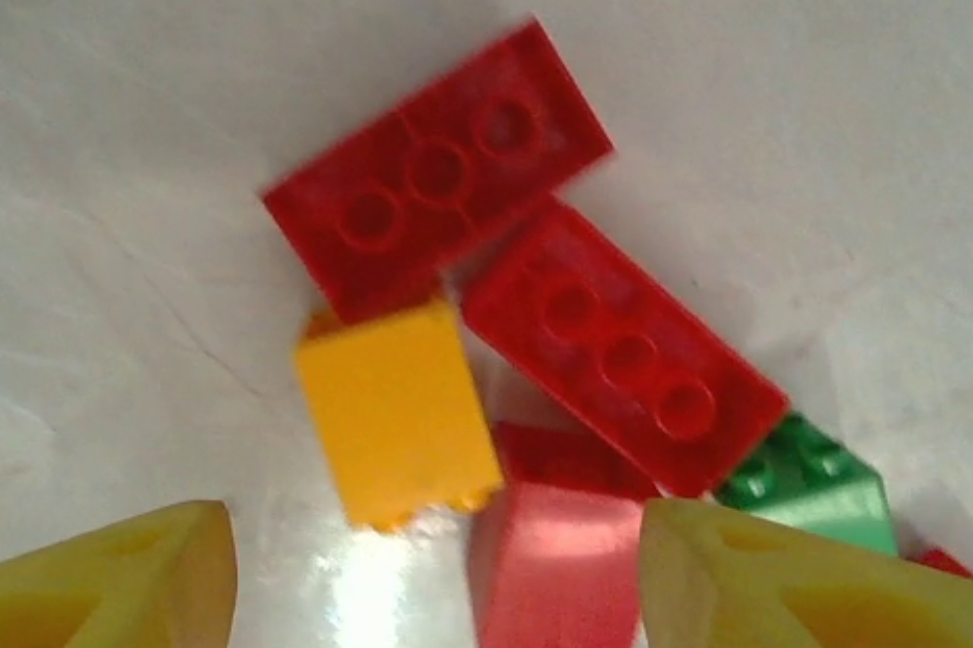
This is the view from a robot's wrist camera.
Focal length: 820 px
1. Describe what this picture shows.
Several red toy bricks, a yellow one and a green one lie on a pale, shiny surface, with two yellow gripper fingers at the bottom edge.
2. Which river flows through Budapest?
The Danube
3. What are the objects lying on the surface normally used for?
Building things in play
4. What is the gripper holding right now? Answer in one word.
Nothing
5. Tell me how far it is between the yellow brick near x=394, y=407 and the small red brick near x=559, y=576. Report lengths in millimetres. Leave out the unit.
49
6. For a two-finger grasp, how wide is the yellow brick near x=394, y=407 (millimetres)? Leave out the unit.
31
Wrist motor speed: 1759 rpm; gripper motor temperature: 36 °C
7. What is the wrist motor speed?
The wrist motor speed is 1759 rpm.
